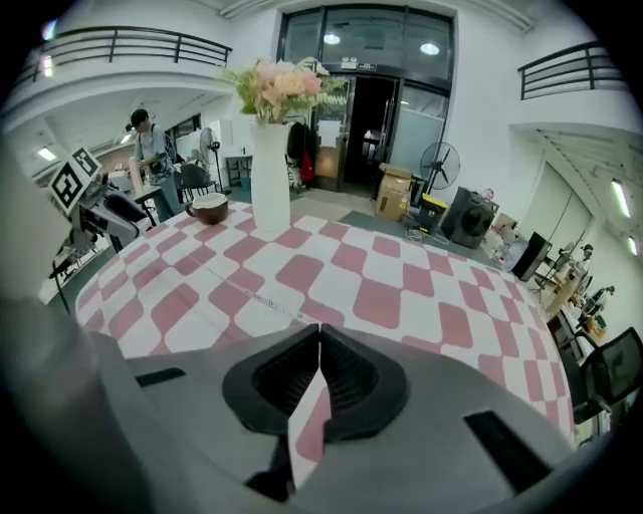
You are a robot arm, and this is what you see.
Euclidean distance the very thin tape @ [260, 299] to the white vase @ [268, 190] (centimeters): 22.4
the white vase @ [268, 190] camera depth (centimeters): 30.0
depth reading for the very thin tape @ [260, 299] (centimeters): 20.2
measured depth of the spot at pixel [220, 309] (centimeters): 18.0
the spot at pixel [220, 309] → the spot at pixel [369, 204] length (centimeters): 288.0
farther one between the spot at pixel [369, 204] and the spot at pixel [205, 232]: spot at pixel [369, 204]
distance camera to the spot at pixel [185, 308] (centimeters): 16.9
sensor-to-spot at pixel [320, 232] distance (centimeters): 37.0
